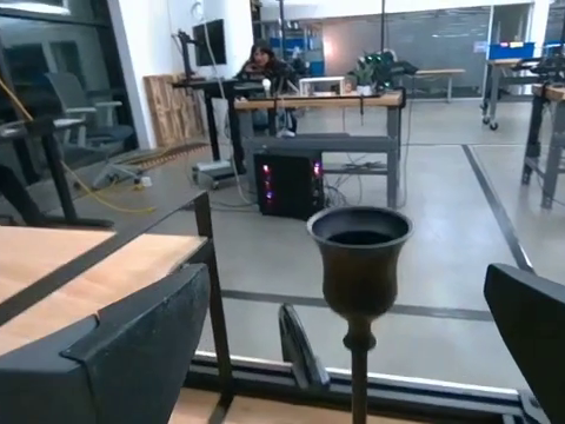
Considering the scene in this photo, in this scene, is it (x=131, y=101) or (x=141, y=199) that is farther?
(x=131, y=101)

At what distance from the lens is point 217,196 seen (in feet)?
11.366

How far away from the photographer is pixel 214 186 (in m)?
3.677

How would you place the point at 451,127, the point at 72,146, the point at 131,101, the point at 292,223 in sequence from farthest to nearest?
the point at 451,127 → the point at 131,101 → the point at 72,146 → the point at 292,223

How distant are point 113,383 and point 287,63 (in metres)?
3.395

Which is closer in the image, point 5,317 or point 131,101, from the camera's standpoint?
point 5,317

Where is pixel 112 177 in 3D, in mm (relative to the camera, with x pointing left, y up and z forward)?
(1740, 359, 4106)

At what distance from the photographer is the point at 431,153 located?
425.6 centimetres

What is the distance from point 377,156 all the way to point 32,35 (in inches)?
142.68

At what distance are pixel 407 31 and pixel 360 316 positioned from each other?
19.898ft

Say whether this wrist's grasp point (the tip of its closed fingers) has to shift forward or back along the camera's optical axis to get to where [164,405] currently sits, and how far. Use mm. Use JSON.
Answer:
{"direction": "back", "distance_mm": 24}

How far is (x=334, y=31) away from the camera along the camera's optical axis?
200.67 inches

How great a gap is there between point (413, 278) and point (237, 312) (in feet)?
3.046

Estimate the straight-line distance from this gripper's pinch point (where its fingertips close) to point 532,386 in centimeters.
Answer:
5.0

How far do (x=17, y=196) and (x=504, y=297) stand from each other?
10.811ft

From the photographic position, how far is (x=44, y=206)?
11.297 ft

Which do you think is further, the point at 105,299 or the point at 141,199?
the point at 141,199

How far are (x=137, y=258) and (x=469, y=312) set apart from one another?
69.21 inches

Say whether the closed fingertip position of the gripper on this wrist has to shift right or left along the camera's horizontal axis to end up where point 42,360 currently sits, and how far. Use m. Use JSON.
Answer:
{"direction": "left", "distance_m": 0.057}

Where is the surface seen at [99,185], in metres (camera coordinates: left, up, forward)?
(1.768, 0.258, 3.884)

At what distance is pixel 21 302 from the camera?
146 millimetres

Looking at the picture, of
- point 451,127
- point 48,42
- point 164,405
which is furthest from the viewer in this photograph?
point 451,127

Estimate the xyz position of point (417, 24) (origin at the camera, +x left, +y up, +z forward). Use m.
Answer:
(-1.913, 2.666, 5.227)

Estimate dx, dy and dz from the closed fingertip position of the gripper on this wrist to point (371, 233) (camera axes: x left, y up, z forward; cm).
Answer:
(-0.8, 1.2, 1.3)

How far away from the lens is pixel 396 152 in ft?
8.918

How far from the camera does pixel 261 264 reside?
7.407 ft

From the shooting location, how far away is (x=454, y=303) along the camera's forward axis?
1.738 metres
